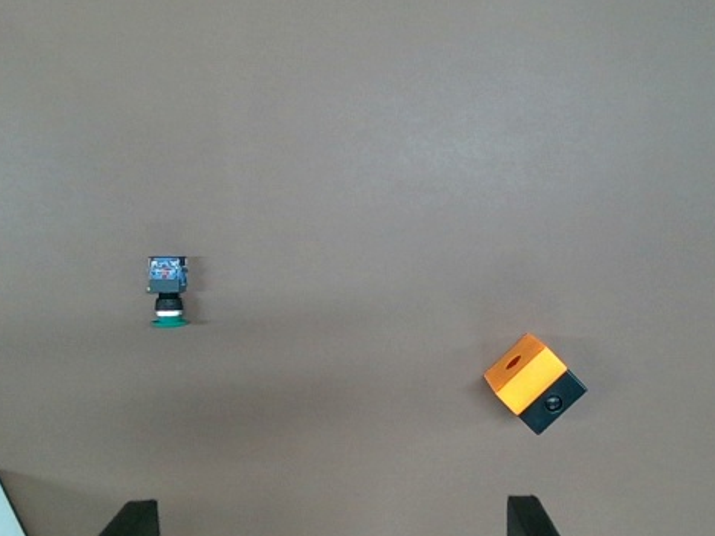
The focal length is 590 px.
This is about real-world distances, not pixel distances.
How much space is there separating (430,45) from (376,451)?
458 mm

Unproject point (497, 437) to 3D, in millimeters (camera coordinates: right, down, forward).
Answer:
(163, 198, 678)

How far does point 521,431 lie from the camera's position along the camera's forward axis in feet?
2.22

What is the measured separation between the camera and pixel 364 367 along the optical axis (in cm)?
67.5

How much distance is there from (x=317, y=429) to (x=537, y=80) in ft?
1.51

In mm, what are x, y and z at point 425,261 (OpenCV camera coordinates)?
(76, -6, 659)

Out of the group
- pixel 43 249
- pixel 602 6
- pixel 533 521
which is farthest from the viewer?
pixel 43 249

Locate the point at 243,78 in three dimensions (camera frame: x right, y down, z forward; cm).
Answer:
(-12.2, -20.3, 64.5)

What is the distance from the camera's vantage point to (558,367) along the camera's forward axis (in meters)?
0.59

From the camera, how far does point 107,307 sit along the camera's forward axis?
67.7 centimetres

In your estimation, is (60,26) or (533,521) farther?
(60,26)

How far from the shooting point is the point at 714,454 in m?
0.67

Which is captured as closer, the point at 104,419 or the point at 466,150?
the point at 466,150

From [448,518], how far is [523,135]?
0.45 metres

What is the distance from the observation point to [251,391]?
0.68 metres

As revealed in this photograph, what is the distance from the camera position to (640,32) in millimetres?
627

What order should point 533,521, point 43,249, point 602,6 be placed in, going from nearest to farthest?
1. point 533,521
2. point 602,6
3. point 43,249

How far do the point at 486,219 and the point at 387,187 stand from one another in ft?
0.38

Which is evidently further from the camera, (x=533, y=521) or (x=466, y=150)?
(x=466, y=150)

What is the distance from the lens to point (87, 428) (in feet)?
2.27

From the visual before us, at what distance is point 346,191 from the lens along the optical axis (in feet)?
2.15

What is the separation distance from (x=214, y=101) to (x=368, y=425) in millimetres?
401

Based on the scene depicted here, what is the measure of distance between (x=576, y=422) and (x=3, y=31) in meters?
0.77
